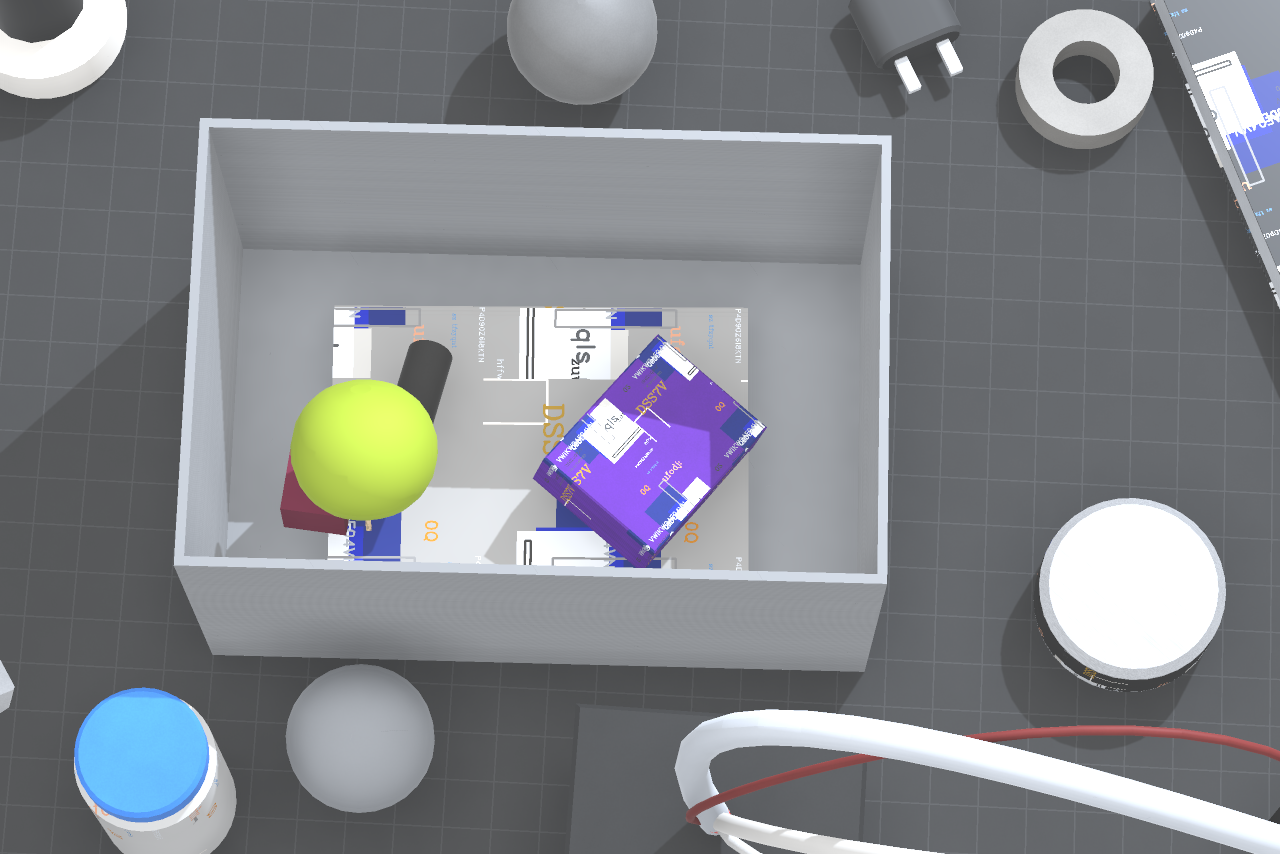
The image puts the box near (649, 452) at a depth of 6.1 ft.
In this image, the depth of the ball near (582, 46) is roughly 6.3 ft.
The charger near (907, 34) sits 6.4 ft from the camera.
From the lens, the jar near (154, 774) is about 5.8 ft away.
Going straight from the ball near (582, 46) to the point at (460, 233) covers 0.3 ft.
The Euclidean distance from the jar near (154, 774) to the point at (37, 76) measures 1.2 ft.
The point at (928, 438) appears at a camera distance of 6.3 ft.
